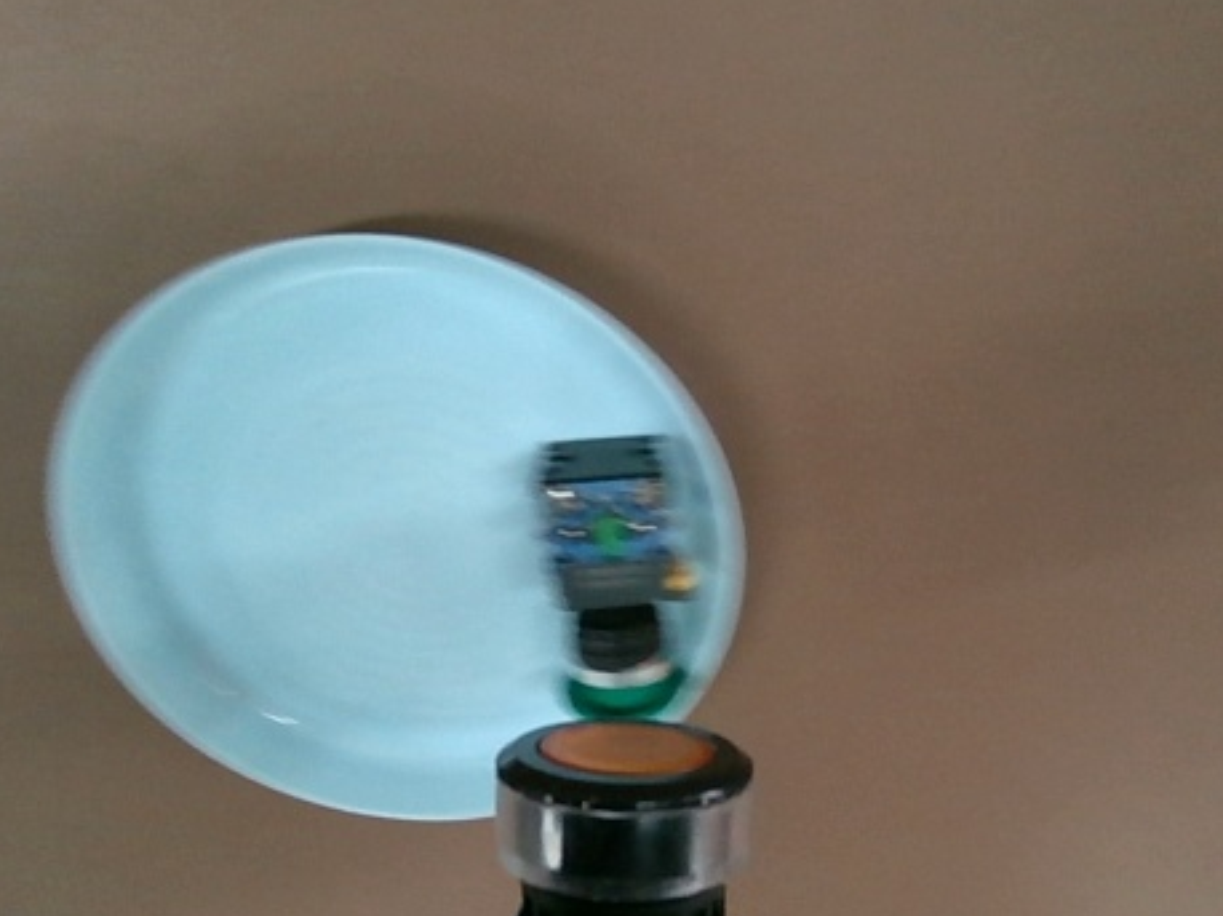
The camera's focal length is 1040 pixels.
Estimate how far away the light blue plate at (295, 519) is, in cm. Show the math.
True size: about 18.3 cm
Edge pixels: (108, 662), (669, 374)
Size in pixels = sqrt((669 - 108)^2 + (662 - 374)^2) = 631 px
Distance from the camera = focal length * true size / size in pixels = 1040 * 18.3 / 631 = 30.2 cm
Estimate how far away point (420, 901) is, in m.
0.385
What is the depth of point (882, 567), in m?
0.320
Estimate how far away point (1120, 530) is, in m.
0.318
